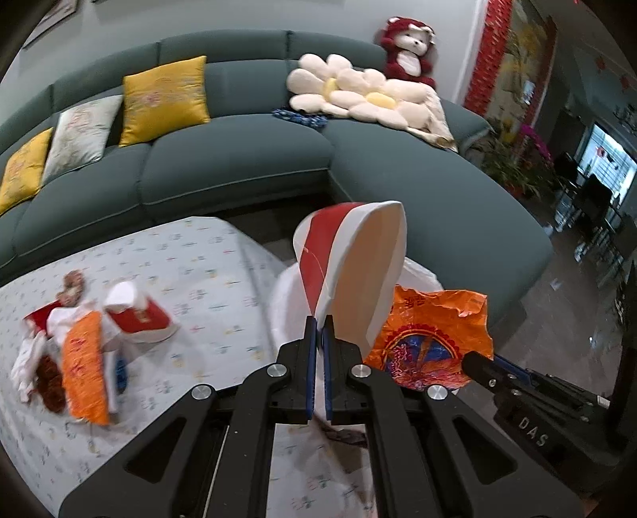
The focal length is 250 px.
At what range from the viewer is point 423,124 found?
3.302ft

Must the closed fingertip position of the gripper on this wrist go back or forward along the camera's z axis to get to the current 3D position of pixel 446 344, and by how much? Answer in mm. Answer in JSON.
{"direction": "forward", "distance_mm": 26}

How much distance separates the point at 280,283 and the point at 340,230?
177mm

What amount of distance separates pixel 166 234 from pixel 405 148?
2.790 feet

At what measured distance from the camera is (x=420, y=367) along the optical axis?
15.5cm

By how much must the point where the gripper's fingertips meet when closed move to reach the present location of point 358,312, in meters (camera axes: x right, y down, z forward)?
(0.023, -0.003, 0.010)

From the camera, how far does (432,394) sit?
0.212ft

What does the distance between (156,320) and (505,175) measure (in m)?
1.855

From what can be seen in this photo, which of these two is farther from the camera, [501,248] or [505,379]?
[501,248]

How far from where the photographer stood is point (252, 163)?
0.740 m

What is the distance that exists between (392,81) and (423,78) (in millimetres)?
424

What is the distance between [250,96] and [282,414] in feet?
4.275

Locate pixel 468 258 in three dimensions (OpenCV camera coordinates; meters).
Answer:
(0.359, 0.000, 0.513)

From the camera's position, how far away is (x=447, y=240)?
1.773ft

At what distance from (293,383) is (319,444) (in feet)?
0.625

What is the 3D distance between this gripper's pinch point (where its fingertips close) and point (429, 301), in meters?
0.088

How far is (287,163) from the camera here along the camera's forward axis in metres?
0.790

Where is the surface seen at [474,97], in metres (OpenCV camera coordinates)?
(1.103, -1.143, 1.195)

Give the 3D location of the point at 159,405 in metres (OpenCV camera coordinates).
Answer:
(-0.179, 0.164, 0.192)

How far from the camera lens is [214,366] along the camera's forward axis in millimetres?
240

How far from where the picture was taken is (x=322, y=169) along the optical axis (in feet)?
2.799

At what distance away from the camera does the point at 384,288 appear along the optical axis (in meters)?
0.148

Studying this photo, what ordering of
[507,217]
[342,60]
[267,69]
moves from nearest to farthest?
[507,217], [267,69], [342,60]

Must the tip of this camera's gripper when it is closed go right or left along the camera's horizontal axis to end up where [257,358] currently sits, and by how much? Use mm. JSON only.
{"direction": "left", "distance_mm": 70}

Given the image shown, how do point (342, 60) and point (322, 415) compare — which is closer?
point (322, 415)

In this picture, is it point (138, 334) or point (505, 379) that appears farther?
point (138, 334)

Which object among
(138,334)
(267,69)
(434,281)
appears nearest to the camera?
(138,334)
